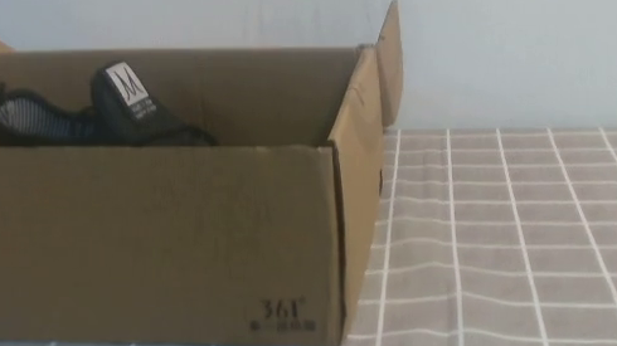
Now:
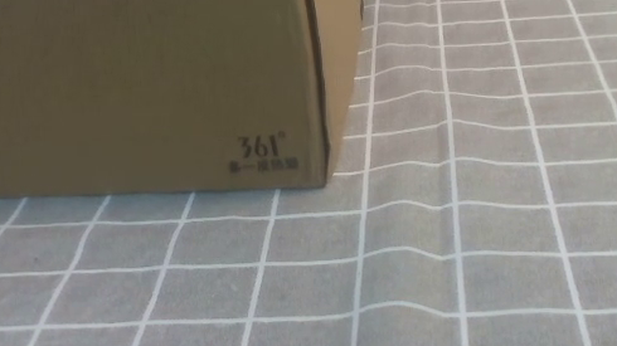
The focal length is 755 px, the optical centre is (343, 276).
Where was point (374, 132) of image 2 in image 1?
[387, 299]
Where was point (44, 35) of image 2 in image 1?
[96, 200]
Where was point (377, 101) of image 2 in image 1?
[391, 269]
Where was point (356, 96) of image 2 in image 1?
[372, 263]
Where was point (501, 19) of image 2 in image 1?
[508, 201]
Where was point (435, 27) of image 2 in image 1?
[446, 204]
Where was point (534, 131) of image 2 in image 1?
[538, 308]
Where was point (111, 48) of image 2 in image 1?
[155, 215]
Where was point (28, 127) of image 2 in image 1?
[68, 279]
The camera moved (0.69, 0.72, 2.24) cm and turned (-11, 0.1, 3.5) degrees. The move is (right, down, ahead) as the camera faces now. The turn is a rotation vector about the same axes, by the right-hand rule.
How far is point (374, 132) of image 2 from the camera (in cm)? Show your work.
In image 1: (387, 299)
Lens distortion: small
Corrected for the turn = (387, 299) rotated by (11, -0.1, -3.5) degrees = (383, 150)
Shift in y = 150 − 132 = 18 px
Pixels from centre = 150 − 276 = -126 px
Depth = (focal length × move down − pixels from centre × move ahead) / shift = (755 × 0.72 − (-126) × 2.24) / 18 = (543.6 − (-282.24)) / 18 = 825.84 / 18 = 45.9 cm
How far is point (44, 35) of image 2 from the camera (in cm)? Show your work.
In image 1: (96, 200)
Lens distortion: small
Corrected for the turn = (96, 200) rotated by (11, -0.1, -3.5) degrees = (76, 65)
Shift in x = 76 − 44 = 32 px
Pixels from centre = 76 − 343 = -267 px
Depth = (focal length × move right − pixels from centre × move ahead) / shift = (755 × 0.69 − (-267) × 2.24) / 32 = (520.95 − (-598.08)) / 32 = 1119.03 / 32 = 35.0 cm
